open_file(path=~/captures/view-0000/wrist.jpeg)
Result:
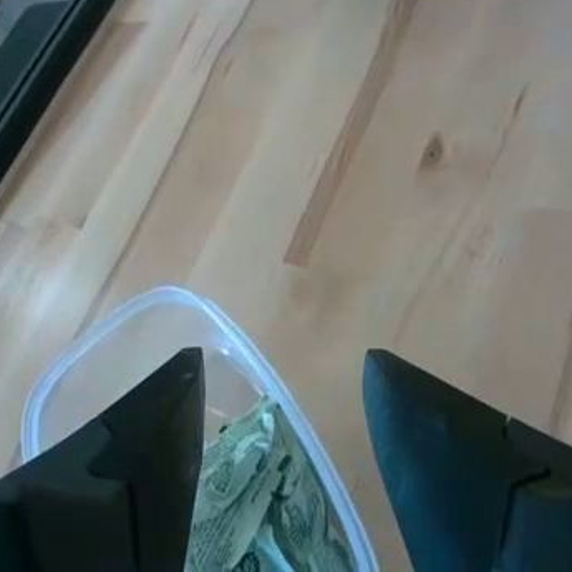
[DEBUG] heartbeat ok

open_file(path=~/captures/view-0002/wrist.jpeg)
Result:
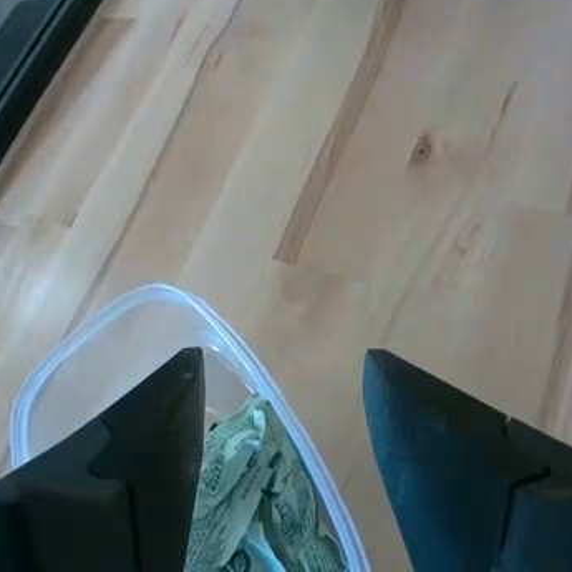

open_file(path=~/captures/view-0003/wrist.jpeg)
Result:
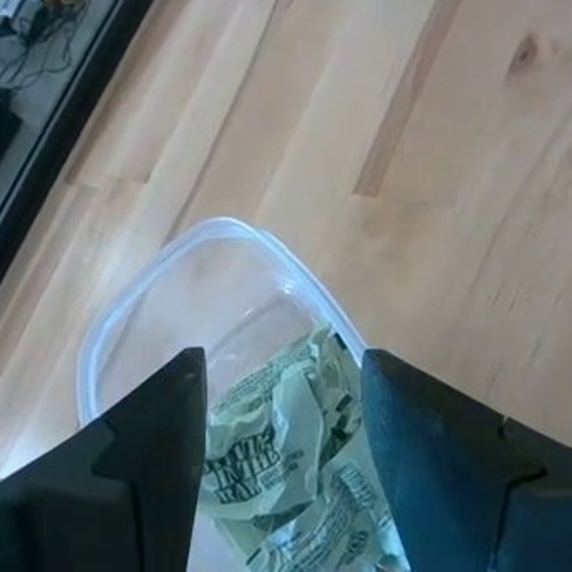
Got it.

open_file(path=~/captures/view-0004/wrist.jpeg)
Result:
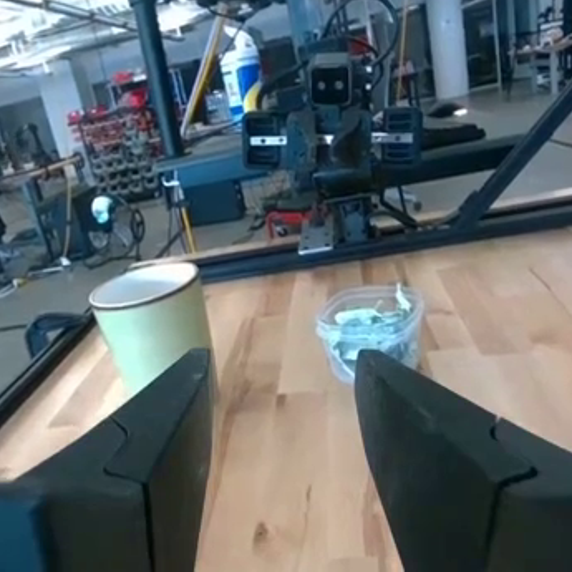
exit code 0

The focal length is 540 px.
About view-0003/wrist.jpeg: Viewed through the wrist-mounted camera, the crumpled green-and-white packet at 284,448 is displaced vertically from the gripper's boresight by 0.039 metres down.
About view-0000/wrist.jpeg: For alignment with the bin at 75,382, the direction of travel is left.
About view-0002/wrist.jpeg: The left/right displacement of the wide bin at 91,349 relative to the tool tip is 0.082 metres left.
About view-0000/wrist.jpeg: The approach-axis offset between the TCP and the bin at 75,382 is 0.133 metres.
